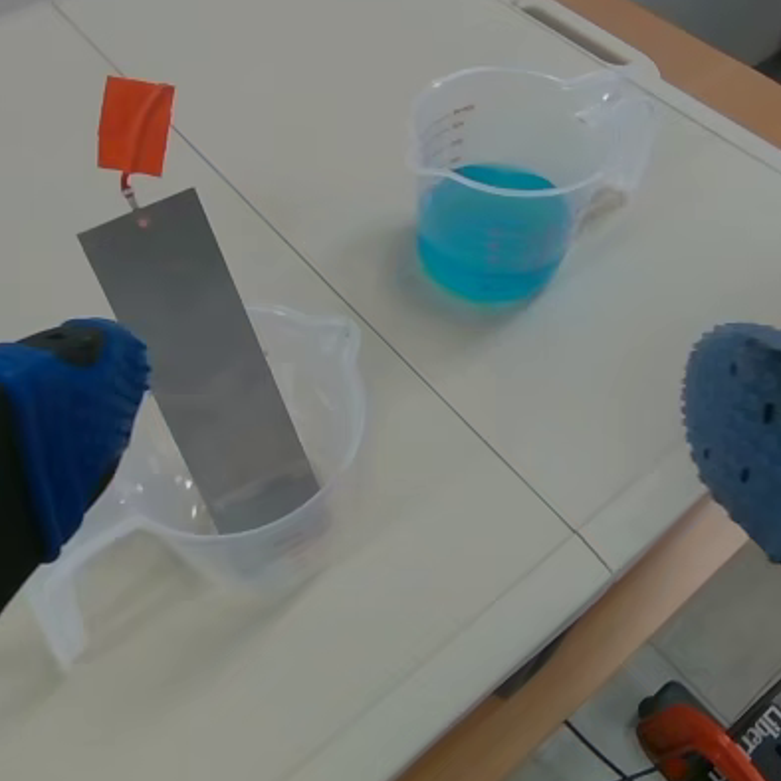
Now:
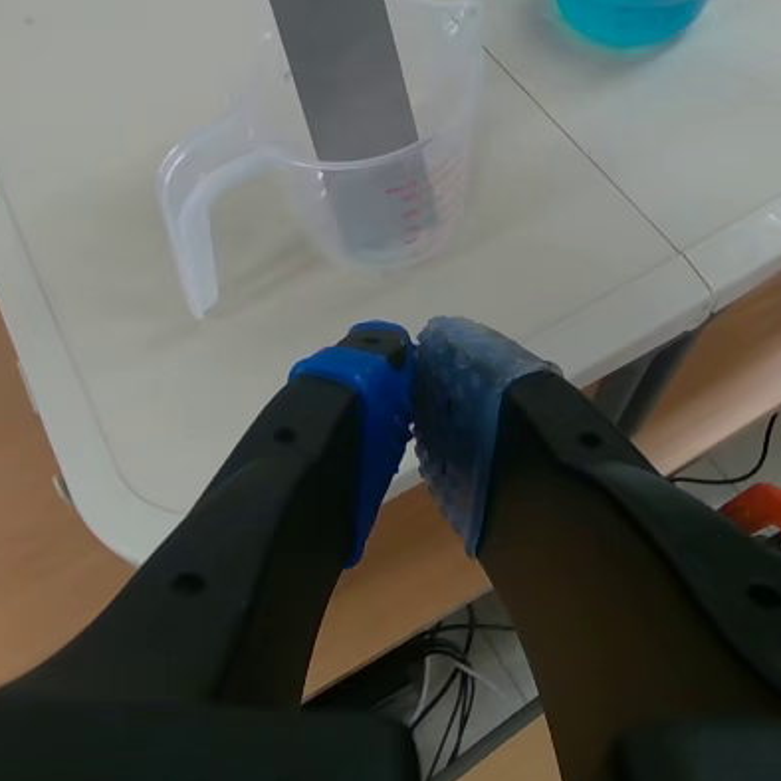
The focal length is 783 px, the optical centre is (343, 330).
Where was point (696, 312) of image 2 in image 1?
[597, 593]
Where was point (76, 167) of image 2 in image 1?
out of view
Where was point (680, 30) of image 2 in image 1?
[543, 284]
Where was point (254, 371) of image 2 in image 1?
[134, 729]
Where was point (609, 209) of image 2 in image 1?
[498, 487]
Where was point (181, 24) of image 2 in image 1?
[31, 296]
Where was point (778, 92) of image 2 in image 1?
[641, 342]
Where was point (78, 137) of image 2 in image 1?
out of view
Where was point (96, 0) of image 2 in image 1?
out of view
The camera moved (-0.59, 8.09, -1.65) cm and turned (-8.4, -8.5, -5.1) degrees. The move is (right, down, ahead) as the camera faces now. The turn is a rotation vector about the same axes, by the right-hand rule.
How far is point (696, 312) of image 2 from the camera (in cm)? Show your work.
Same point in image 1: (597, 593)
Lens distortion: small
Corrected for the turn = (597, 593) rotated by (8.4, 8.5, 5.1) degrees = (699, 509)
Disparity in y = 509 − 312 = 197 px
Pixels from centre = 509 − 330 = 179 px
Depth = (focal length × move down − pixels from centre × move ahead) / disparity = (783 × 8.09 − 179 × (-1.65)) / 197 = (6334.47 − (-295.35)) / 197 = 6629.82 / 197 = 33.7 cm
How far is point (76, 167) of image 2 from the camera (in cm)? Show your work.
Same point in image 1: out of view, so can't triangulate
Depth by eye ≈ 39.2 cm
